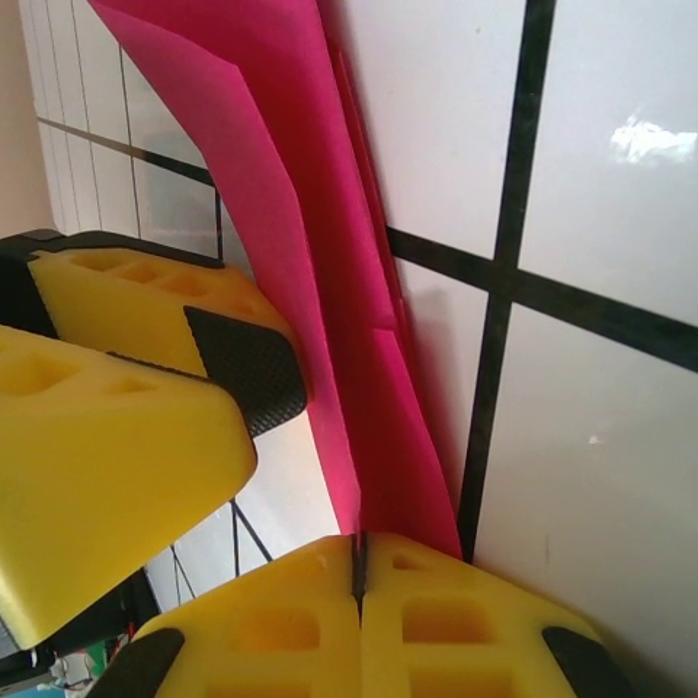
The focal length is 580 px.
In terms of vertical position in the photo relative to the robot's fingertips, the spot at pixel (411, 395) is further up.
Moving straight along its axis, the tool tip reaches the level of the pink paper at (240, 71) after 0.03 meters.
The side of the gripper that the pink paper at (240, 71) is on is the left.
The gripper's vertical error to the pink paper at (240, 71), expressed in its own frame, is 0.07 meters up.
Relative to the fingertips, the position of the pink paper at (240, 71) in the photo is higher.
